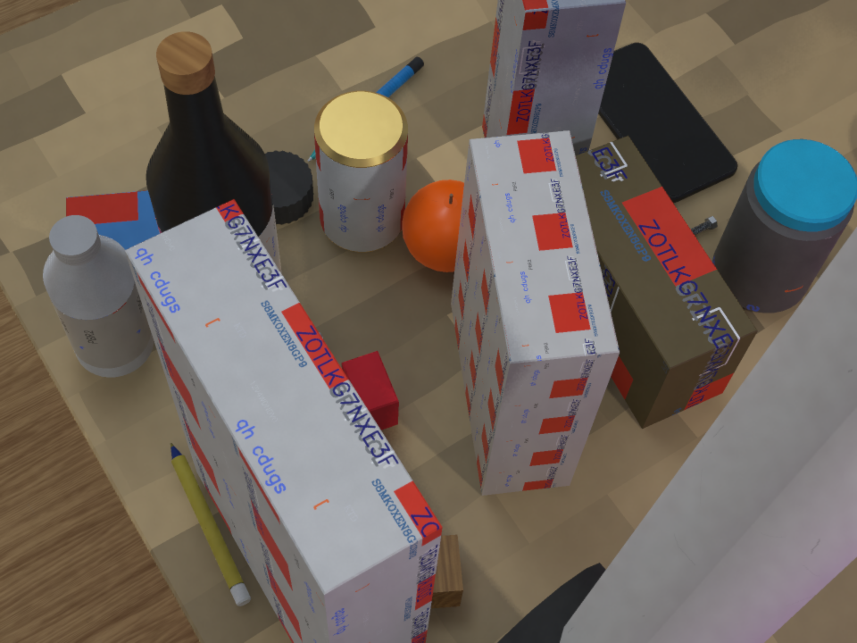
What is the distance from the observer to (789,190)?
885mm

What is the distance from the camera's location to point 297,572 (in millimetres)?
620

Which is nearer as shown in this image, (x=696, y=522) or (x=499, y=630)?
(x=696, y=522)

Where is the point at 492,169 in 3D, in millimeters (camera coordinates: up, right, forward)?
(92, 39, 785)

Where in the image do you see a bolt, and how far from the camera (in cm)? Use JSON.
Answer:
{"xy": [705, 225], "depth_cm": 101.6}

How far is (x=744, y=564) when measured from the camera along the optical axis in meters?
0.500

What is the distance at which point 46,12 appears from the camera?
1869 mm

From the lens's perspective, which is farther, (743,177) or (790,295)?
(743,177)

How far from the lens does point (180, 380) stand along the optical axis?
0.700 meters

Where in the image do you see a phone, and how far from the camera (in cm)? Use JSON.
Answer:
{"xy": [662, 124], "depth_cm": 105.9}

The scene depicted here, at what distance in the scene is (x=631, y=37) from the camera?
3.646 ft

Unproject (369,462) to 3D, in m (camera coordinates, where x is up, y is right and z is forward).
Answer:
(-0.065, -0.027, 0.596)

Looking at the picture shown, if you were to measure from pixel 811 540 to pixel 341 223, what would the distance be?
0.556 metres

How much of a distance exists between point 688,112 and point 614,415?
0.281 meters

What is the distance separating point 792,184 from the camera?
0.887 m

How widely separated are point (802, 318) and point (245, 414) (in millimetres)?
274

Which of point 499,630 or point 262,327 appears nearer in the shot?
point 262,327

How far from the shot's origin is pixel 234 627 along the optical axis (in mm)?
861

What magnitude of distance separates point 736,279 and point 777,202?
9.7 cm
